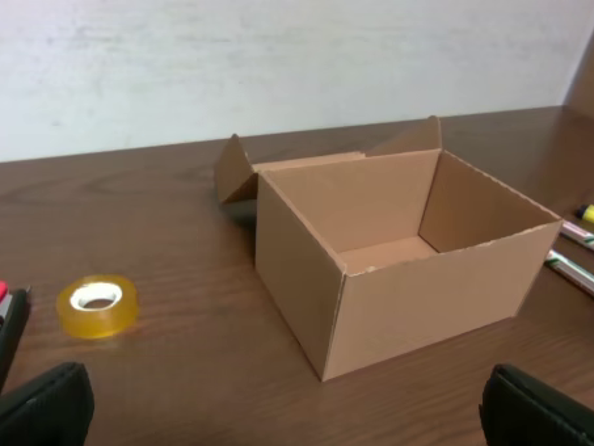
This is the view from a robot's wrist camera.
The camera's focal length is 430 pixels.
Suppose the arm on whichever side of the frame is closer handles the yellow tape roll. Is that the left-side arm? Yes.
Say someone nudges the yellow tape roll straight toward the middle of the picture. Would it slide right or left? Right.
